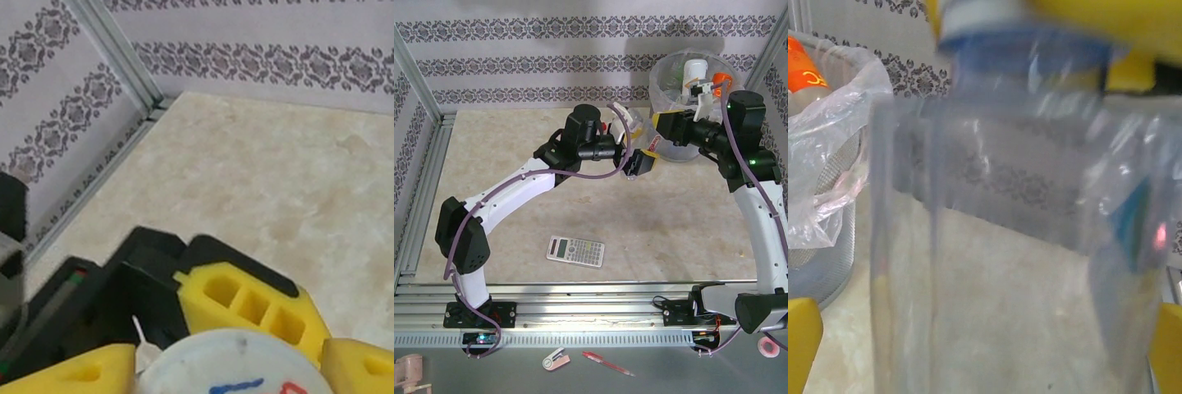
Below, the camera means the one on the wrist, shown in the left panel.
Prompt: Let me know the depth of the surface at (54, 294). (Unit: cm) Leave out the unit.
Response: 18.0

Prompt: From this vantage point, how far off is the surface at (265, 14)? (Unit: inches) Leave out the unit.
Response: 27.5

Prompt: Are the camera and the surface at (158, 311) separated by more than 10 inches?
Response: no

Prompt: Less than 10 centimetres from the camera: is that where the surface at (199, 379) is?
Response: yes

